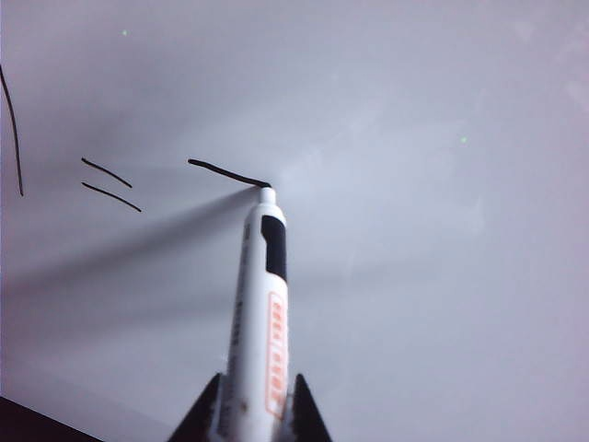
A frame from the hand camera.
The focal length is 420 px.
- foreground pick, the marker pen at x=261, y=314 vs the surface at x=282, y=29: marker pen at x=261, y=314
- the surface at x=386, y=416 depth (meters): 0.24
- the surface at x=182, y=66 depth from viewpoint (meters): 0.15
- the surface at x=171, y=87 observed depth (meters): 0.16
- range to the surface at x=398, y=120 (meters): 0.14
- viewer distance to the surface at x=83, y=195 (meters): 0.21
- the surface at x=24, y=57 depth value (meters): 0.17
